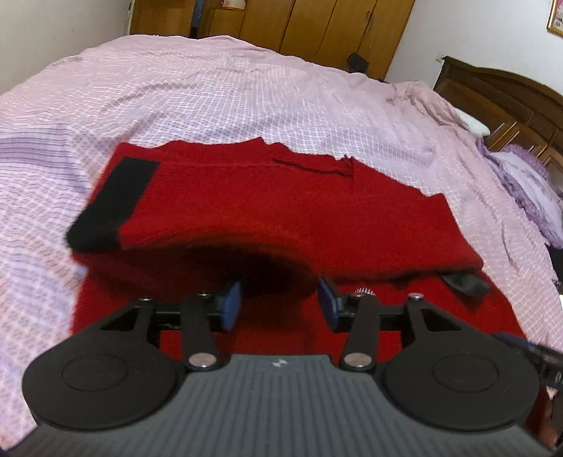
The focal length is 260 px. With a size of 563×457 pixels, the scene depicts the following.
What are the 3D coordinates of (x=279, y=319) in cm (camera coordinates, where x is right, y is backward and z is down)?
(-0.1, -17.7, 6.9)

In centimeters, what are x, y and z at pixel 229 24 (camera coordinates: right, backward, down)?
(-52.6, -209.0, -201.3)

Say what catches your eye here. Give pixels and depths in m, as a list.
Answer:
- black cuff (113, 207): 0.153 m

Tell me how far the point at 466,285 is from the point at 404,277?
0.096 m

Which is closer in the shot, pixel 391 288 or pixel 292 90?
pixel 391 288

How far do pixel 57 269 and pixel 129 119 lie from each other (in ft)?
0.801

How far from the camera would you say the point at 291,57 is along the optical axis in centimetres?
113.1

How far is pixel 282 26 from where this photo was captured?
205.8 cm

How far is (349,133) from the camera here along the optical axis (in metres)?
0.449

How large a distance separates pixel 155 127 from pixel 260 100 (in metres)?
0.260

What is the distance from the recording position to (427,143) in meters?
0.620

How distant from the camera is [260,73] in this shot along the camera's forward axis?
71.2 cm

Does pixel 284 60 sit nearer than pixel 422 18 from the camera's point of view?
Yes

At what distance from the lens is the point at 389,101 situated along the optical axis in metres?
1.040

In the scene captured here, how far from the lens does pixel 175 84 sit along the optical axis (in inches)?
17.80

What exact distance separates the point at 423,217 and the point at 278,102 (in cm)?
37.3

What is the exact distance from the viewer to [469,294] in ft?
0.774

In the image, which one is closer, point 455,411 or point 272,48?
point 455,411
